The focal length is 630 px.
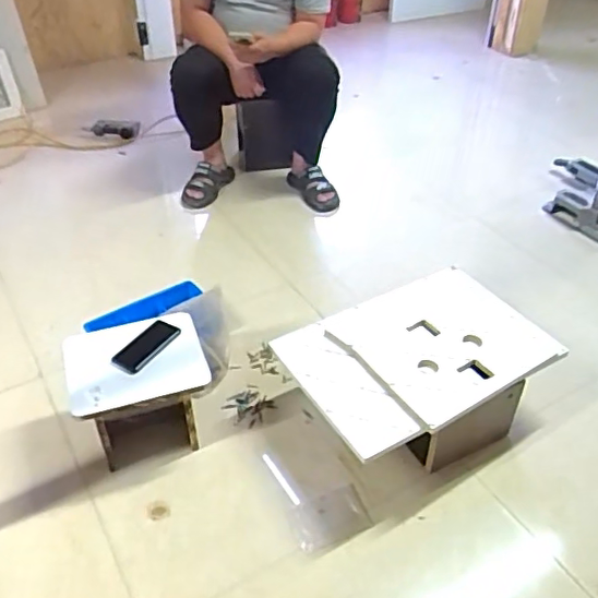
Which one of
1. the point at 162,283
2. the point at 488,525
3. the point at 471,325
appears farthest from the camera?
the point at 162,283

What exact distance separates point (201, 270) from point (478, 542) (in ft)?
3.983

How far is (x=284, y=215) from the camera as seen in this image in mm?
2363

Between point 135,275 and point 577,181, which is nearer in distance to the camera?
point 135,275

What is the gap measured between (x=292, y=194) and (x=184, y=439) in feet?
4.124

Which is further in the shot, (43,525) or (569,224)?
(569,224)

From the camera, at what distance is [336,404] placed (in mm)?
1409

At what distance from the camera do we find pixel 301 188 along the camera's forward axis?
2.512 meters

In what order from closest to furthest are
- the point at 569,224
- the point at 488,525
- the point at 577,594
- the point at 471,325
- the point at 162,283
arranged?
the point at 577,594, the point at 488,525, the point at 471,325, the point at 162,283, the point at 569,224

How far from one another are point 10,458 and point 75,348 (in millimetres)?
331

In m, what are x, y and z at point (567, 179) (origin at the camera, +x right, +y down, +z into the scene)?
(1.071, -0.476, 2.518)

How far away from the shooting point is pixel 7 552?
1370 mm

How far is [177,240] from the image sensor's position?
2.306 meters

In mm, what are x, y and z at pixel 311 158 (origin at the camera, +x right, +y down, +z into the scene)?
(50, -557, 2513)

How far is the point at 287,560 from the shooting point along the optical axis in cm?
135.4

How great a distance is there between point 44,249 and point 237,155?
3.037 feet

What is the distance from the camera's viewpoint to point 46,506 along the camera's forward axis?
1.465m

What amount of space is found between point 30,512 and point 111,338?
43.5 cm

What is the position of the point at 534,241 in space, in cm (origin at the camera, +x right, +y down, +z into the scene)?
(83.8, -20.4, 225.4)

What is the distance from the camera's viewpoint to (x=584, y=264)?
6.819ft

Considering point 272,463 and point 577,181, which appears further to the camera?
point 577,181

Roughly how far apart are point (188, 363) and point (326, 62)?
50.28 inches

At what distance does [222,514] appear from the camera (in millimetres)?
1445
